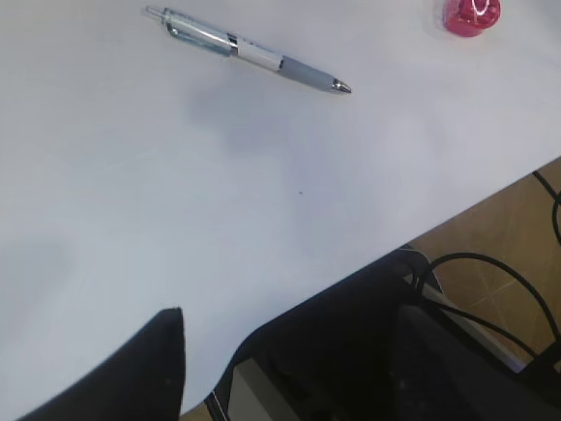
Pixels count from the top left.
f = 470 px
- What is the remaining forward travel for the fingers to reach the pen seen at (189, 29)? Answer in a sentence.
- For the fingertips to be even with the pen seen at (189, 29), the arm must advance 24.3 cm.
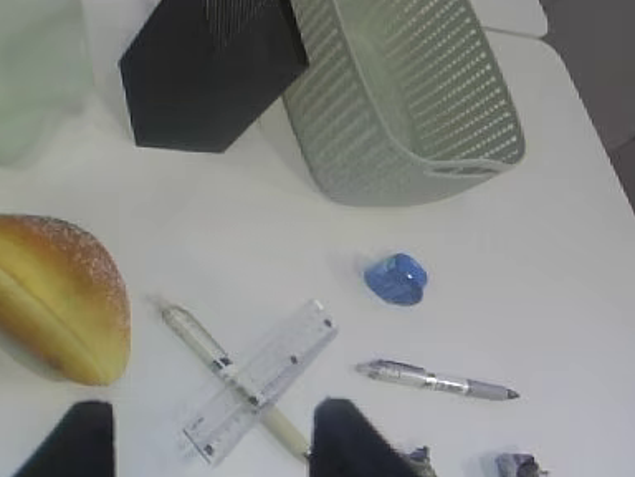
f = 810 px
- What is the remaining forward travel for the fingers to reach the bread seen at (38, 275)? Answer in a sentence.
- For the fingertips to be even with the bread seen at (38, 275), the arm must advance 27.3 cm.
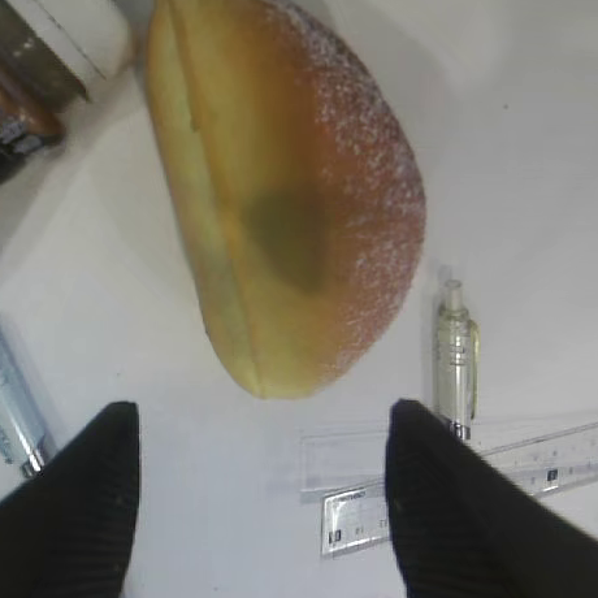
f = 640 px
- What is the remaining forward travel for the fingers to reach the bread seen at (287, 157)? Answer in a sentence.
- For the fingertips to be even with the bread seen at (287, 157), the arm must advance 3.7 cm.
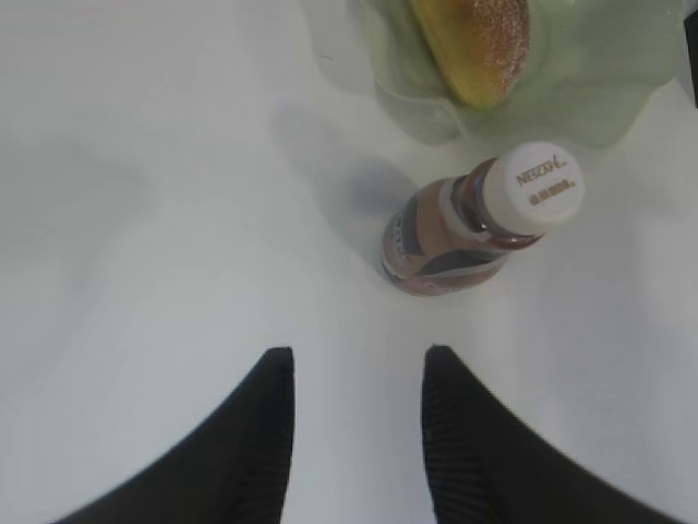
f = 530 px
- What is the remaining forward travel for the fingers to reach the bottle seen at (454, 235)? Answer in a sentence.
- For the fingertips to be even with the bottle seen at (454, 235), the arm must advance 12.0 cm.
